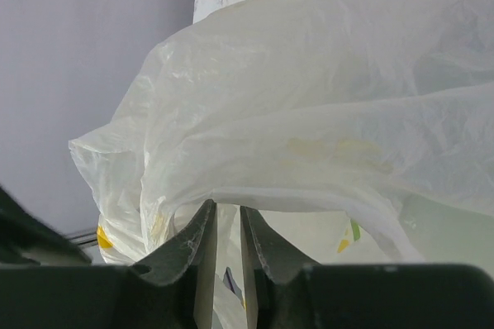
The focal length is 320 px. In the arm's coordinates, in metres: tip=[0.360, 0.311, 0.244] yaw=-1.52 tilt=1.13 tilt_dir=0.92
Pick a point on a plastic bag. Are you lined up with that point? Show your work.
Plastic bag: pixel (343, 94)
Where the gripper would land if lowered straight down: (409, 163)
Gap right in the image ~ -0.041 m
Gap up in the image ~ 0.047 m
Image right, in the arm's axes = (cos(yaw), sin(yaw)) = (cos(-1.52), sin(-1.52)) = (0.051, -0.999)
Image up, in the arm's axes = (-sin(yaw), cos(yaw)) = (0.999, 0.051)
Move = gap right * image right + gap up * image up = -0.041 * (0.051, -0.999) + 0.047 * (0.999, 0.051) = (0.045, 0.043) m
Target = tip + move = (0.360, 0.311) + (0.045, 0.043) = (0.405, 0.354) m
Distance to move = sqrt(0.045**2 + 0.043**2) = 0.062 m
Lined up (within 0.02 m)? 0.062 >= 0.02, so no
